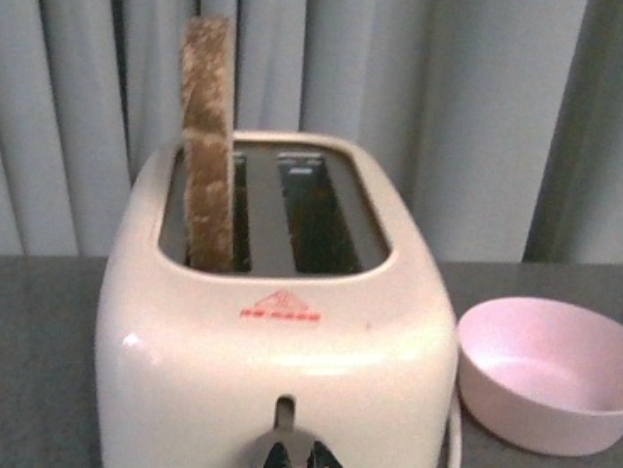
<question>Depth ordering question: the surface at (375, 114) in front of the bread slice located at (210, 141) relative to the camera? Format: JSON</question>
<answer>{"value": false}</answer>
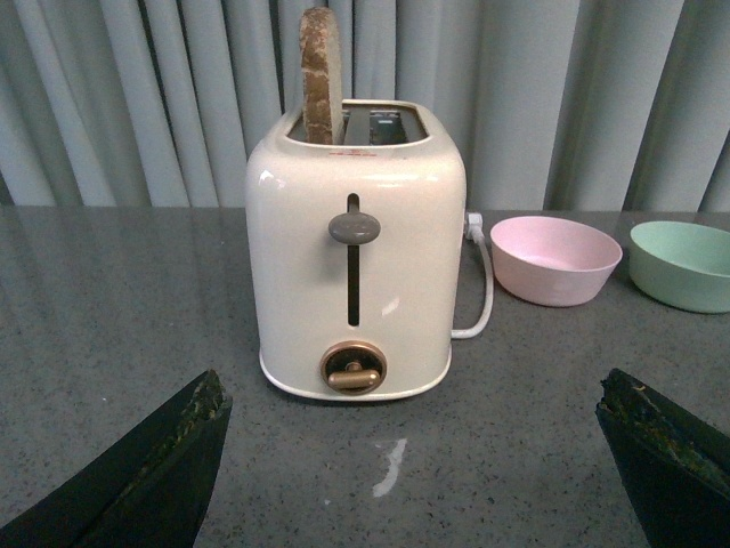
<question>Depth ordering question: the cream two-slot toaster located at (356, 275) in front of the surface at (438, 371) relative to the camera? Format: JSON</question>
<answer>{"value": true}</answer>
